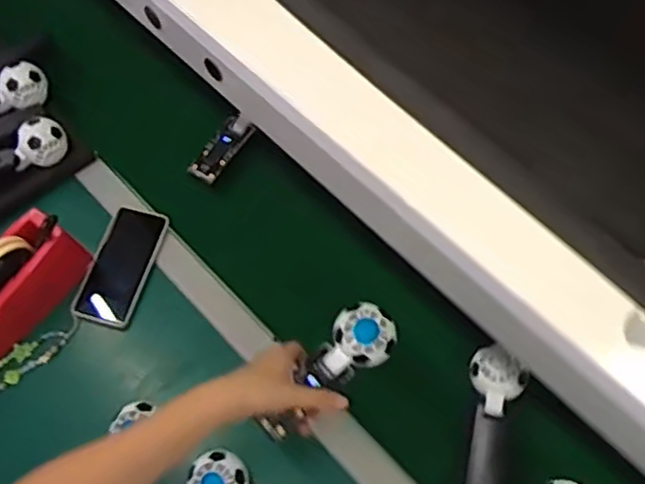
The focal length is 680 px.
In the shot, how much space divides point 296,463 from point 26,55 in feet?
2.271

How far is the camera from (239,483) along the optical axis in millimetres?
732

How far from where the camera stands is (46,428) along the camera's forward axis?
824 mm

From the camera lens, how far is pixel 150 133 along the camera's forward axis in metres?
0.965

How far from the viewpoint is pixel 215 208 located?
1.025 metres

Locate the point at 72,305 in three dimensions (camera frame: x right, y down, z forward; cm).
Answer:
(-32.5, 8.2, 87.7)

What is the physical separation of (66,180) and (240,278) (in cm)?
29.6

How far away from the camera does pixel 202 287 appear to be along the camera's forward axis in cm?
91.3

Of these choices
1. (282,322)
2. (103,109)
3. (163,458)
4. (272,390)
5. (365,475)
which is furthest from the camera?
(282,322)

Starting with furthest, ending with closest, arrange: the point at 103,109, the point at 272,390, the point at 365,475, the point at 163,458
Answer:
the point at 103,109
the point at 365,475
the point at 272,390
the point at 163,458

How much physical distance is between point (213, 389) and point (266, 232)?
44.2 cm

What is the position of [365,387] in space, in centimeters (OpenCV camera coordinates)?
(6.3, 21.3, 99.7)

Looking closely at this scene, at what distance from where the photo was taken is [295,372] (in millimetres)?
696

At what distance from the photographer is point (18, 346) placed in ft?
2.788

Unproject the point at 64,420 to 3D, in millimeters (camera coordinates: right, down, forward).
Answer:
(-315, 218, 820)

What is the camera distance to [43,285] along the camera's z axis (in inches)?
33.26

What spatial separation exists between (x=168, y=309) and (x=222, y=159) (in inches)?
8.67

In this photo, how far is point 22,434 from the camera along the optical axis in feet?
2.709

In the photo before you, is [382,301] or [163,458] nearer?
[163,458]

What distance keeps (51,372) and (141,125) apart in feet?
1.168

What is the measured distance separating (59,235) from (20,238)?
49 millimetres

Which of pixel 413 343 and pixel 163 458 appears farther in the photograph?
pixel 413 343

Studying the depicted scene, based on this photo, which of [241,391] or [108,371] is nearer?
[241,391]
